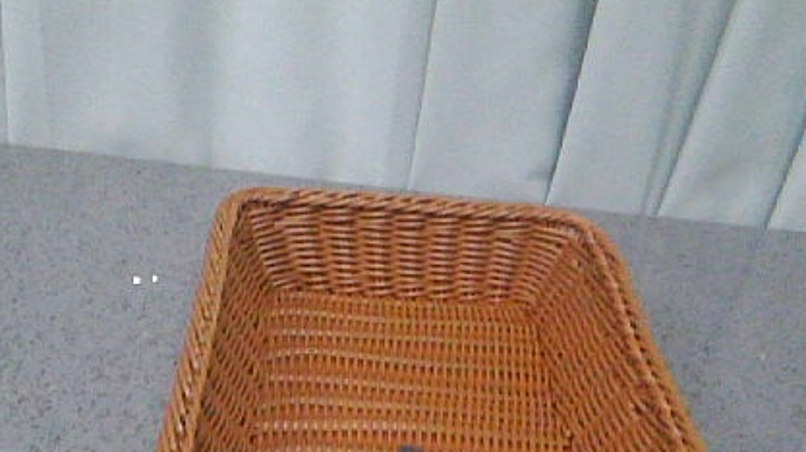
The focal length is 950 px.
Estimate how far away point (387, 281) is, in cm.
61.5
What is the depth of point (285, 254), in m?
0.601
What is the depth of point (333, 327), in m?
0.580
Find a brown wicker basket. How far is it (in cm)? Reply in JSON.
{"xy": [370, 325], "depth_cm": 58.7}
